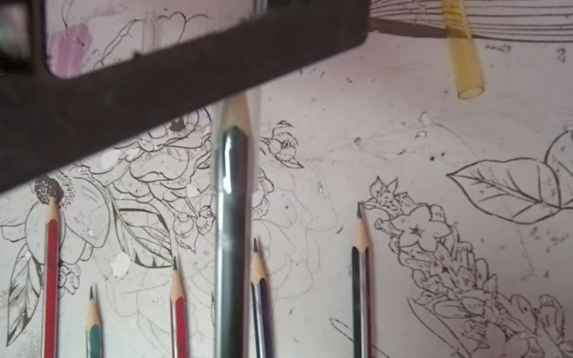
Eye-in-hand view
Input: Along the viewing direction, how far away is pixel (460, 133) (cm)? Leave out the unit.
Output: 20.2
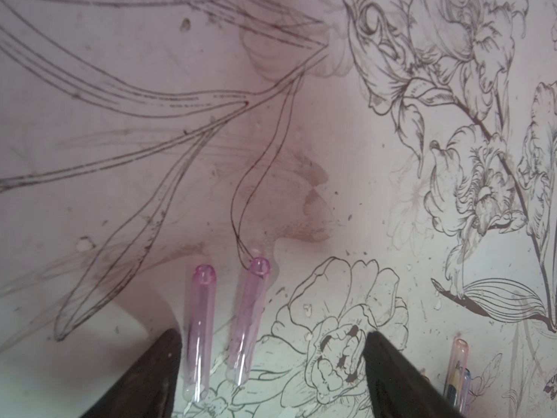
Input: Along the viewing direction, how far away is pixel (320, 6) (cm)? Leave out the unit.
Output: 9.7
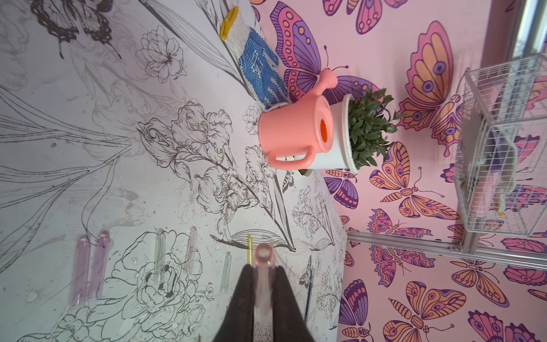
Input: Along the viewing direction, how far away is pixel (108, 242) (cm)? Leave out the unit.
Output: 17.5
